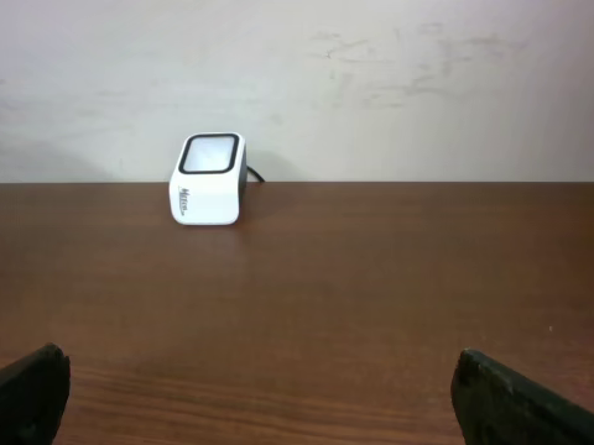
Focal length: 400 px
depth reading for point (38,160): 25.9 in
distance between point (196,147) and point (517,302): 16.3 in
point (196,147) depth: 21.4 in
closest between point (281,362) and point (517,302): point (281,362)
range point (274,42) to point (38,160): 17.9 in
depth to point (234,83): 22.7 in
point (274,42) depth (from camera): 21.5 in
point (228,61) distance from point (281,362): 16.8 in
